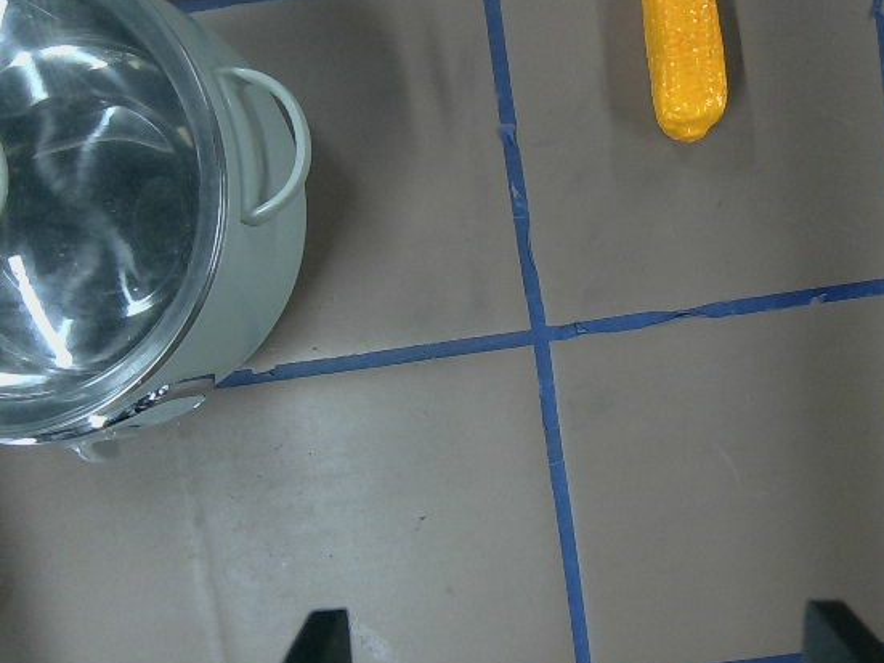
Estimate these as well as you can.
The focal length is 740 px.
**Going 17 centimetres along the direction the fingers point: short of the corn still? Return a boolean.**
True

**Do we move right or left to line up with the pot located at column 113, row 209?**
Left

**Compared with the jaws, is the corn on the left or the right?**
Right

